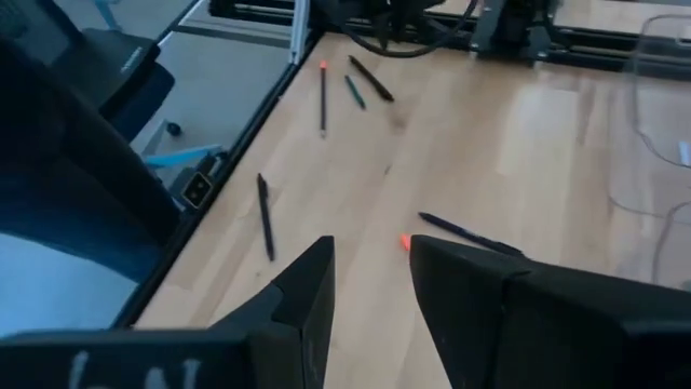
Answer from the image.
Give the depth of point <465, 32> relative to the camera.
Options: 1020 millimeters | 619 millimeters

619 millimeters

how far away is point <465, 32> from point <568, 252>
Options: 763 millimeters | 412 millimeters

412 millimeters

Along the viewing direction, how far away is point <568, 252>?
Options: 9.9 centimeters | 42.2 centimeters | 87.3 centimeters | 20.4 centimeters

42.2 centimeters

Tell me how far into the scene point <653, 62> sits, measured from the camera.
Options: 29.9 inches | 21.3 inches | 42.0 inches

21.3 inches

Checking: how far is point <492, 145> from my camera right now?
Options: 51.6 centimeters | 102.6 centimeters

51.6 centimeters

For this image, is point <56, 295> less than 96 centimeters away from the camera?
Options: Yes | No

No

